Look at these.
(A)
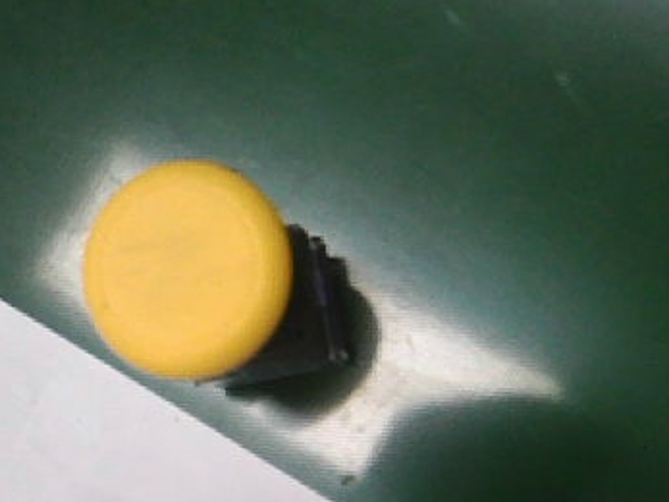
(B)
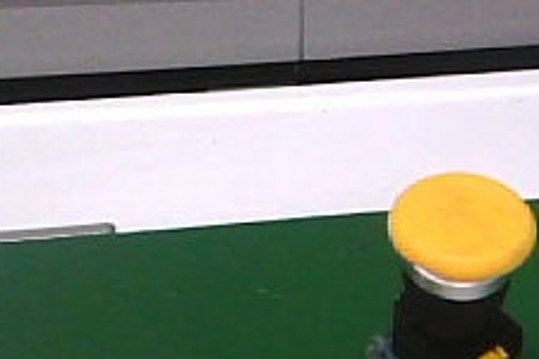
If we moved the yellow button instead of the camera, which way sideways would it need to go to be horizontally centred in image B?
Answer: Left.
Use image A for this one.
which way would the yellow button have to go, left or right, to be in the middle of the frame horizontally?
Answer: Right.
